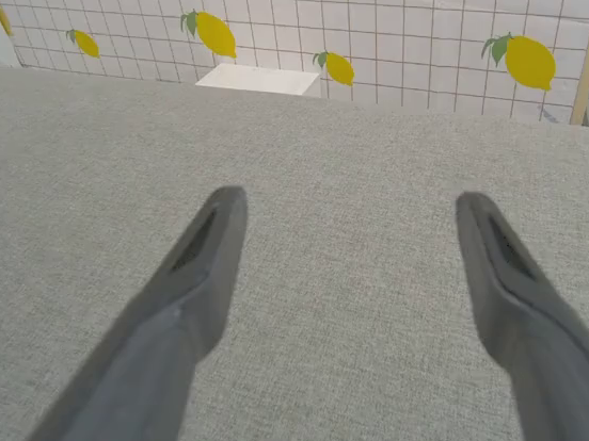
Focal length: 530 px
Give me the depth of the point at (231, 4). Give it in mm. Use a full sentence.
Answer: The point at (231, 4) lies at roughly 939 mm from the camera.
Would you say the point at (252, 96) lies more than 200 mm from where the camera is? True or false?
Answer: true
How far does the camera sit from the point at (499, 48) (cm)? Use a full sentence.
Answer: The range from the camera to the point at (499, 48) is 79.8 cm.
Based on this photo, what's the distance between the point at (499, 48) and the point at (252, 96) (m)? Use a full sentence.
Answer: A straight line from the point at (499, 48) to the point at (252, 96) would be 0.529 m long.
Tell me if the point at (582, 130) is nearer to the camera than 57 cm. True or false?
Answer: true
